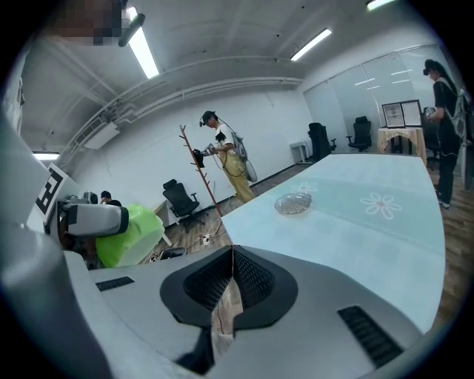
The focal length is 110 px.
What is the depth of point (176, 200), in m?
2.482
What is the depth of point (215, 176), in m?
2.989
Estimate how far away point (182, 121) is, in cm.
249.4
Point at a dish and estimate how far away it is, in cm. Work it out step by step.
Pixel: (293, 202)
Endpoints: (274, 205), (311, 201)
Size in the image = √((311 - 274)² + (205 - 201)²) = 37 px
Actual size ≈ 16.3 cm
Depth = focal length × actual size / size in the image = 110 × 16.3 / 37 = 48.5 cm
